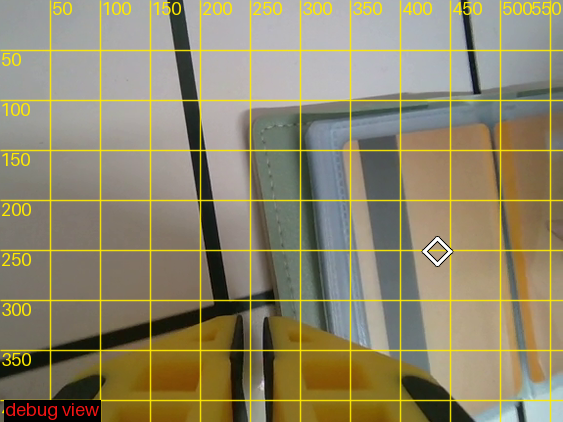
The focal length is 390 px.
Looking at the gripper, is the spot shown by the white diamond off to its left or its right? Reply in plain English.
Should be right.
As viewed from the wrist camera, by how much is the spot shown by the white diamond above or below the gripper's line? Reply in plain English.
Around 0.5 centimetres up, I think.
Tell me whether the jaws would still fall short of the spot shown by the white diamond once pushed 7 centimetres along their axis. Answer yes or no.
No.
